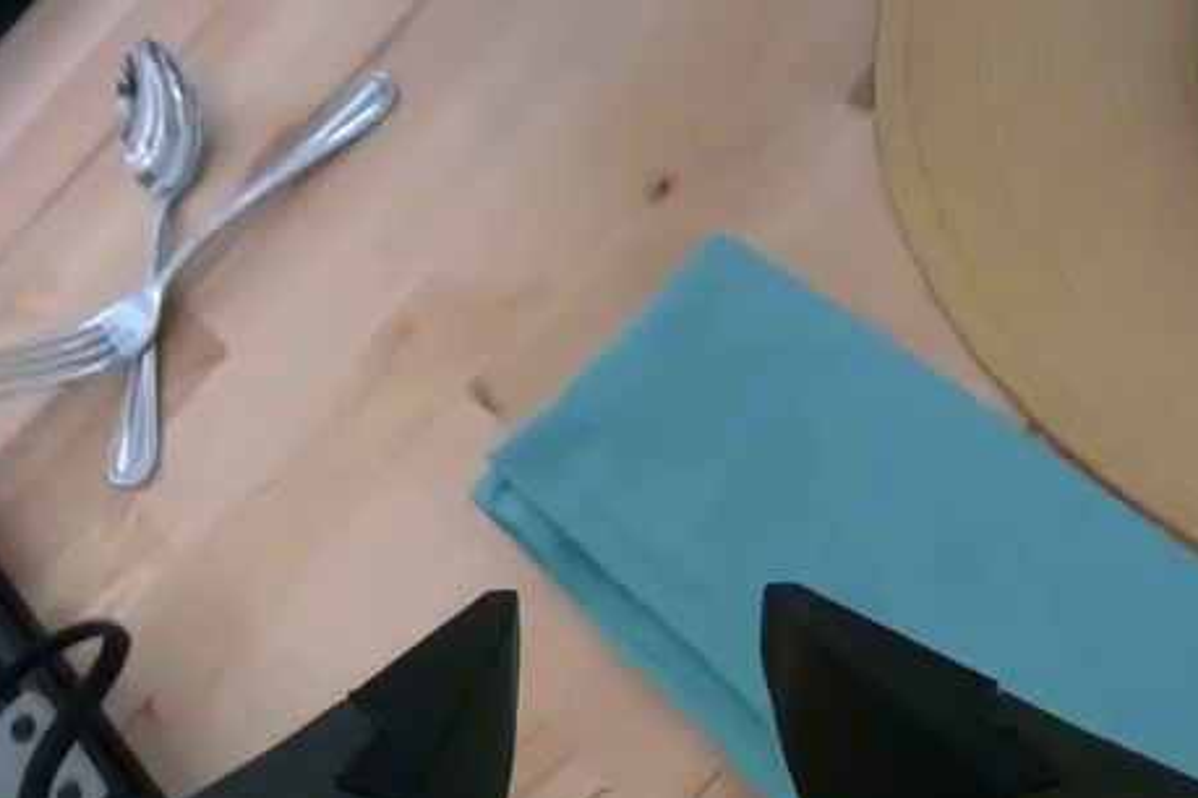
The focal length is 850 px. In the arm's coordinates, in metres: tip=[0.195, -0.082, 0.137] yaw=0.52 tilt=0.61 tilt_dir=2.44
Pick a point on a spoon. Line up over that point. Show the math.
Spoon: pixel (160, 129)
Where the gripper would land: (717, 649)
Error right in the image ≈ -0.210 m
Error up in the image ≈ 0.207 m
Image right, in the arm's axes = (cos(yaw), sin(yaw)) = (cos(0.52), sin(0.52)) = (0.868, 0.497)
Image up, in the arm's axes = (-sin(yaw), cos(yaw)) = (-0.497, 0.868)
Move = error right * image right + error up * image up = -0.210 * (0.868, 0.497) + 0.207 * (-0.497, 0.868) = (-0.285, 0.075) m
Target = tip + move = (0.195, -0.082) + (-0.285, 0.075) = (-0.090, -0.007) m
Length of the move = sqrt((-0.285)^2 + 0.075^2) = 0.295 m
Lined up to begin with (within 0.02 m)? 0.295 >= 0.02, so no
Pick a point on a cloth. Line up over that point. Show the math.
Cloth: pixel (758, 455)
Where the gripper would land: (717, 649)
Error right in the image ≈ 0.014 m
Error up in the image ≈ 0.057 m
Image right, in the arm's axes = (cos(yaw), sin(yaw)) = (cos(0.52), sin(0.52)) = (0.868, 0.497)
Image up, in the arm's axes = (-sin(yaw), cos(yaw)) = (-0.497, 0.868)
Move = error right * image right + error up * image up = 0.014 * (0.868, 0.497) + 0.057 * (-0.497, 0.868) = (-0.016, 0.056) m
Target = tip + move = (0.195, -0.082) + (-0.016, 0.056) = (0.179, -0.026) m
Length of the move = sqrt((-0.016)^2 + 0.056^2) = 0.058 m
Lined up to begin with (within 0.02 m)? 0.058 >= 0.02, so no
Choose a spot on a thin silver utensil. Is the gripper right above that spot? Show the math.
Thin silver utensil: pixel (74, 353)
Where the gripper would land: (717, 649)
Error right in the image ≈ -0.246 m
Error up in the image ≈ 0.118 m
Image right, in the arm's axes = (cos(yaw), sin(yaw)) = (cos(0.52), sin(0.52)) = (0.868, 0.497)
Image up, in the arm's axes = (-sin(yaw), cos(yaw)) = (-0.497, 0.868)
Move = error right * image right + error up * image up = -0.246 * (0.868, 0.497) + 0.118 * (-0.497, 0.868) = (-0.272, -0.020) m
Target = tip + move = (0.195, -0.082) + (-0.272, -0.020) = (-0.077, -0.102) m
Length of the move = sqrt((-0.272)^2 + (-0.020)^2) = 0.273 m
Lined up (within 0.02 m)? 0.273 >= 0.02, so no
